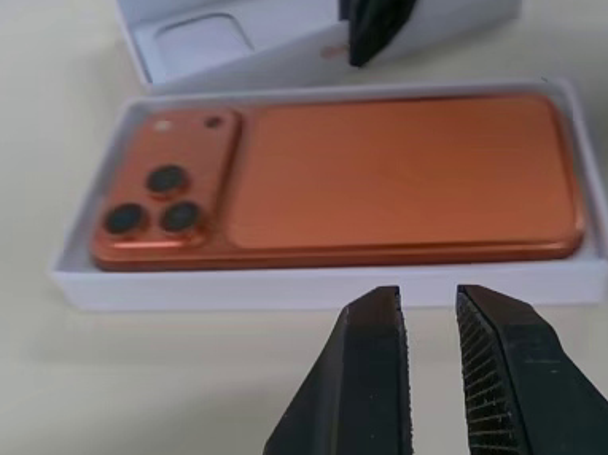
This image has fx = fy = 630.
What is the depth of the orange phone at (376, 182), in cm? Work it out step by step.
Actual span: about 15.9 cm
Edge pixels: (106, 193), (575, 175)
Span in the image = sqrt((575 - 106)^2 + (193 - 175)^2) = 469 px
Depth = focal length * actual span / span in the image = 630 * 15.9 / 469 = 21.4 cm
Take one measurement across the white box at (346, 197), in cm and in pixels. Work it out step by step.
Actual span: about 18.2 cm
Edge pixels: (81, 204), (603, 191)
Span in the image = sqrt((603 - 81)^2 + (204 - 191)^2) = 522 px
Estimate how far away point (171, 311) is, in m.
0.214
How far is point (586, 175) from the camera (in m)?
0.217
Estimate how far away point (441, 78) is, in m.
0.278
